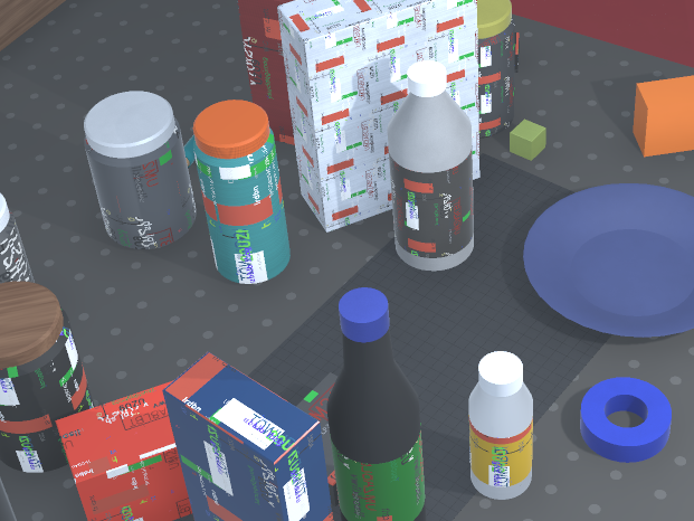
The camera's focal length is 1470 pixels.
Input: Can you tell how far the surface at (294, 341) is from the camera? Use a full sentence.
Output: Seen from the camera, the surface at (294, 341) lies at a depth of 1.18 metres.
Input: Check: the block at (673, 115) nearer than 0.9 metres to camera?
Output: No
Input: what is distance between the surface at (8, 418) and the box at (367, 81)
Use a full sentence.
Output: The distance separating the surface at (8, 418) and the box at (367, 81) is roughly 0.39 metres.
